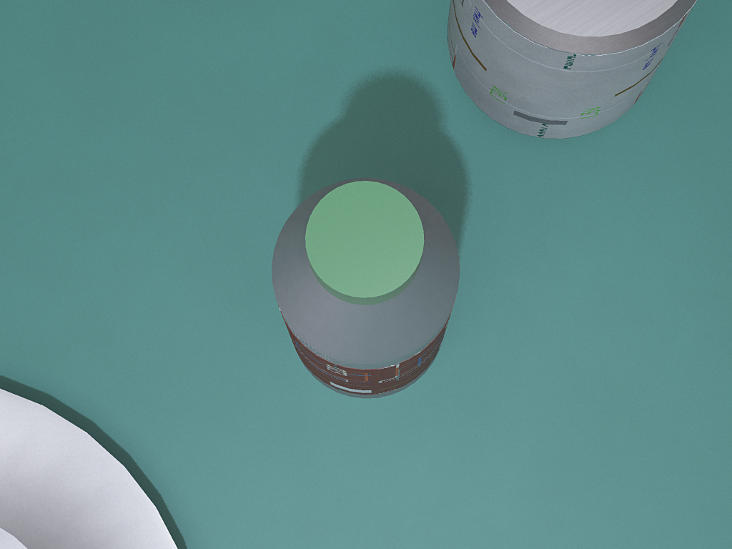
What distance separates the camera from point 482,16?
1.675ft

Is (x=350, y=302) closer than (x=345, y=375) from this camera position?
Yes

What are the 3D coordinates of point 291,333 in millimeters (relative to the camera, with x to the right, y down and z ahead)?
(-22, 17, 507)

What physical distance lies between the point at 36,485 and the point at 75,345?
50 mm

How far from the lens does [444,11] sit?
0.607 metres

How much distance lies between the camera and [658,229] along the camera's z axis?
59.5 centimetres

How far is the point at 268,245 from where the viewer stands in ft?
1.950

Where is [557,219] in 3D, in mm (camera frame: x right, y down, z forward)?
(66, -19, 595)

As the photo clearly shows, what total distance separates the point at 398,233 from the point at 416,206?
0.122ft

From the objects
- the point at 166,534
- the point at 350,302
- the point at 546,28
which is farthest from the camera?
the point at 166,534

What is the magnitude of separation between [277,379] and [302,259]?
133mm

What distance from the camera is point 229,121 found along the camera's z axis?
60.2cm

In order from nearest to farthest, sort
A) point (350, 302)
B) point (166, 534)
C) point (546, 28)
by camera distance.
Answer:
point (350, 302) < point (546, 28) < point (166, 534)

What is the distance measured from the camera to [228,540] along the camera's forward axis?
57.8cm

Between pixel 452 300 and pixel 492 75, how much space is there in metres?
0.102

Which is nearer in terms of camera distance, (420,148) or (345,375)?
(345,375)

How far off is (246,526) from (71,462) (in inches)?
2.45

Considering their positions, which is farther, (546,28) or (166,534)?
(166,534)

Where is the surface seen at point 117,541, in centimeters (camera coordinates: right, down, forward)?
(-8.2, 8.8, 56.7)

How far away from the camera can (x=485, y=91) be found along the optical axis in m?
0.572

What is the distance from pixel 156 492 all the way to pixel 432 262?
166mm

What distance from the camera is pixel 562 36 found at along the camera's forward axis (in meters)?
0.493

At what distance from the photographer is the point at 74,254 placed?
1.950 feet
